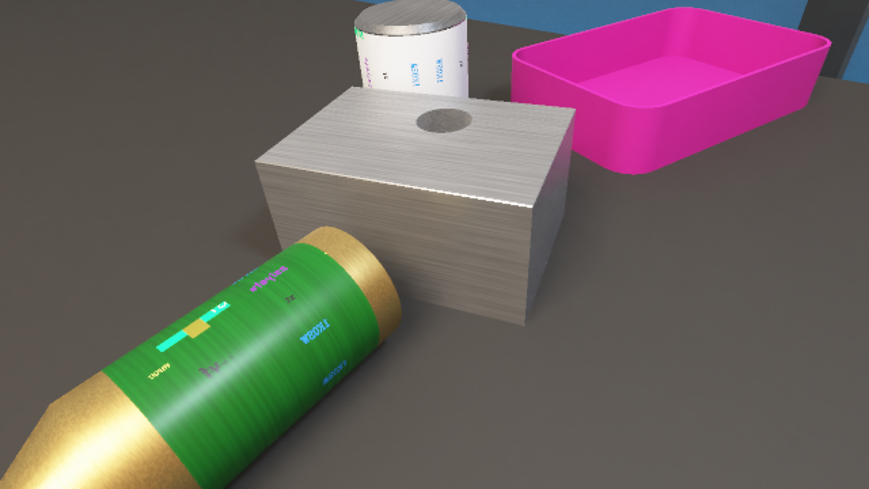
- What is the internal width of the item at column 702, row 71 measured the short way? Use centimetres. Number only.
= 14.8
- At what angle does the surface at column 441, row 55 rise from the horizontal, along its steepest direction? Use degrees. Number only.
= 90
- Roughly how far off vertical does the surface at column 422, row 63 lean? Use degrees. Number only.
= 0
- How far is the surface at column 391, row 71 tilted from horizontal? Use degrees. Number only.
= 90
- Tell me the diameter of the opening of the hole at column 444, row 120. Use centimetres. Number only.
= 3.2
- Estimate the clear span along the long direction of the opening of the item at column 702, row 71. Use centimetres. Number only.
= 21.9
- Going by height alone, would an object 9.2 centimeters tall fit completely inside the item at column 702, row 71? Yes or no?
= no
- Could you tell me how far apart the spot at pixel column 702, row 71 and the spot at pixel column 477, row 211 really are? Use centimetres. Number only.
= 39.6
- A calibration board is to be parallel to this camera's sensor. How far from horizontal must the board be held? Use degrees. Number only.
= 52
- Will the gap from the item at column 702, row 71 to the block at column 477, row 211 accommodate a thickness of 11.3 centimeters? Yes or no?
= no
